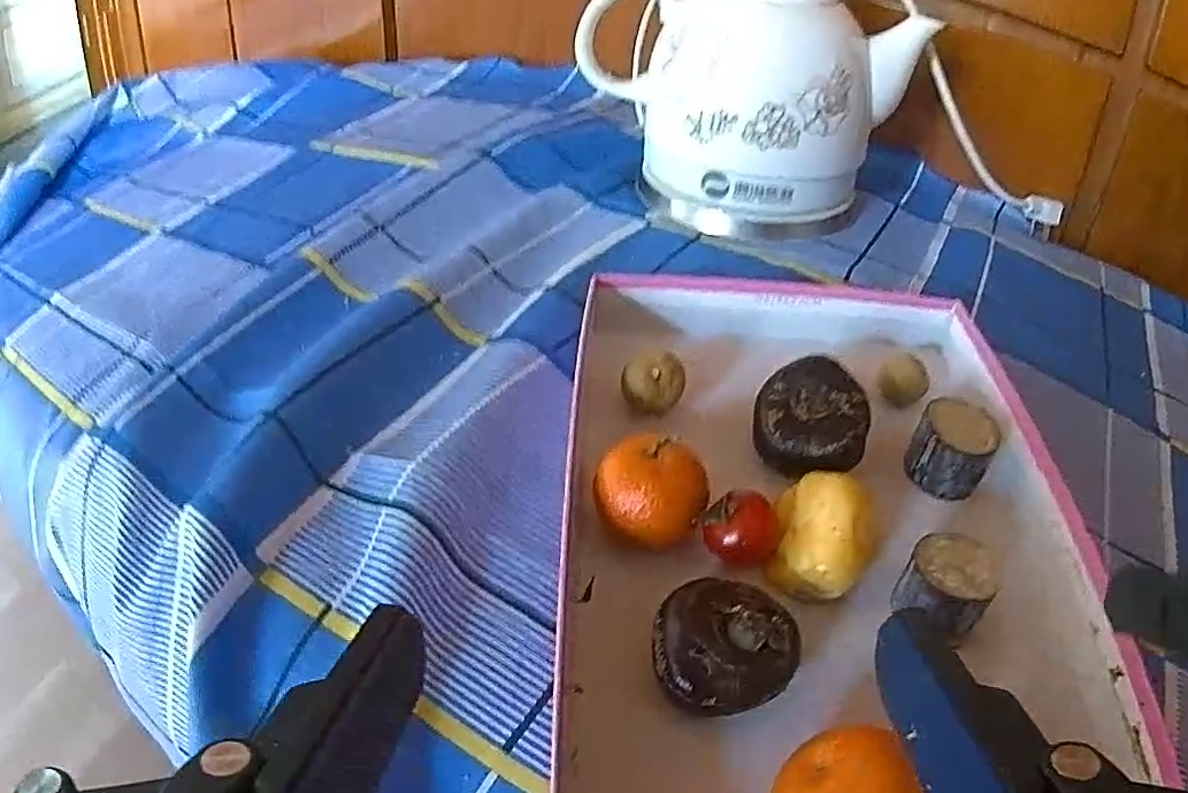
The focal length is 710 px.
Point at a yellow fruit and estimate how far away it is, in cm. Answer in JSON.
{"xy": [824, 533], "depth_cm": 22.5}
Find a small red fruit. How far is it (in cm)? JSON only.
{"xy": [740, 524], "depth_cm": 23.3}
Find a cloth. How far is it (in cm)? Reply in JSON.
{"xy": [251, 334], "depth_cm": 31.6}
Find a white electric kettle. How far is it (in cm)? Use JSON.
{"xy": [761, 113], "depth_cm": 37.6}
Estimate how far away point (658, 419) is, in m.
0.295
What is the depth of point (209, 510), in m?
0.220
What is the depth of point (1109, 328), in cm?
39.8
